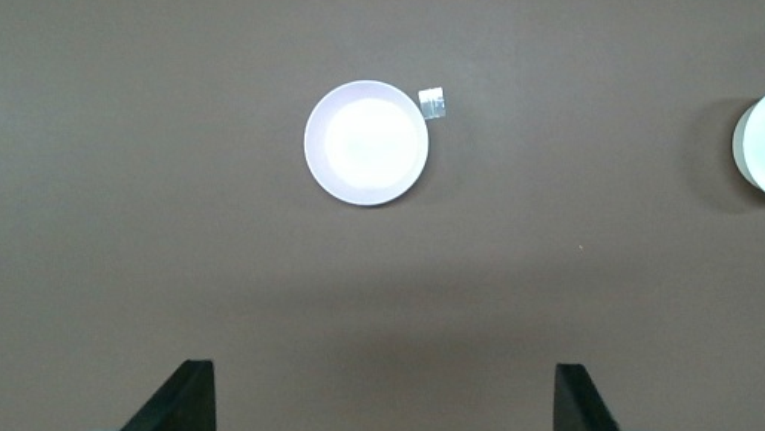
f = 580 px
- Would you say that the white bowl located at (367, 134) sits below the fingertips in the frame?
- No
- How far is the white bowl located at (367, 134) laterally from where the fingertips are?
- Left: 4.8 cm
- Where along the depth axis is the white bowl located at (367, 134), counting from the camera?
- Approx. 59.3 cm
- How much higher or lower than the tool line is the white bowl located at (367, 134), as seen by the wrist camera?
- Up: 4.7 cm
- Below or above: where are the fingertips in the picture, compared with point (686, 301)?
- Below
